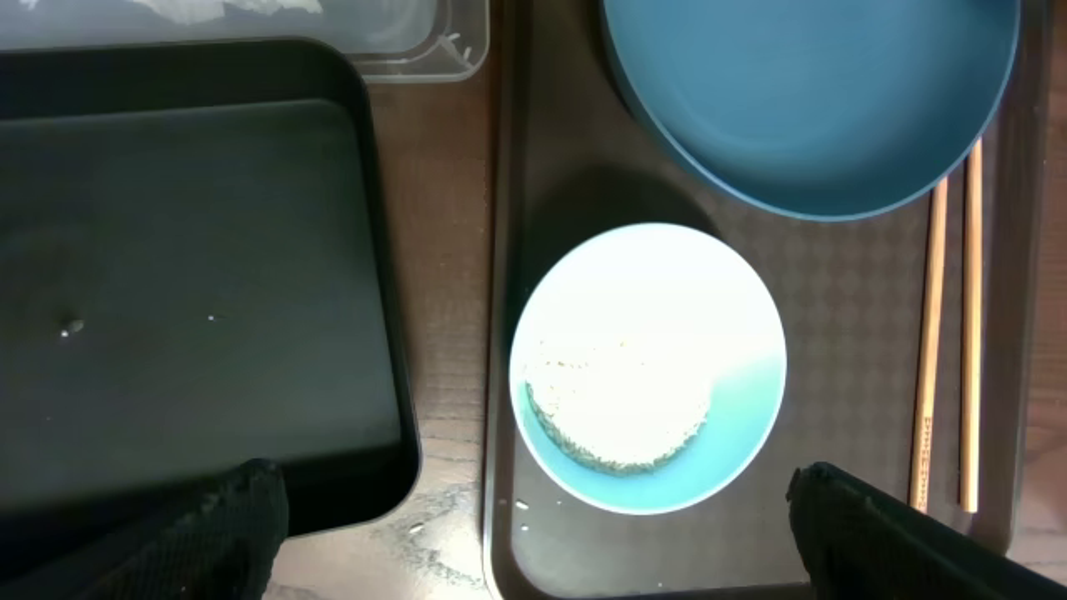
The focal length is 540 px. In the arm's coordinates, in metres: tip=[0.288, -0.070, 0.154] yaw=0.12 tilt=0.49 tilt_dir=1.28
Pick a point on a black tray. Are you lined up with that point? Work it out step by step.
Black tray: pixel (194, 240)
Where the gripper would land: (463, 368)
Error right in the image ≈ -0.115 m
Error up in the image ≈ 0.057 m
Image right, in the arm's axes = (cos(yaw), sin(yaw)) = (cos(0.12), sin(0.12)) = (0.993, 0.120)
Image up, in the arm's axes = (-sin(yaw), cos(yaw)) = (-0.120, 0.993)
Move = error right · image right + error up · image up = -0.115 · (0.993, 0.120) + 0.057 · (-0.120, 0.993) = (-0.121, 0.043) m
Goal = tip + move = (0.288, -0.070) + (-0.121, 0.043) = (0.167, -0.027) m
Length of the move = √((-0.121)² + 0.043²) = 0.128 m
Lined up (within 0.02 m)? 0.128 ≥ 0.02, so no
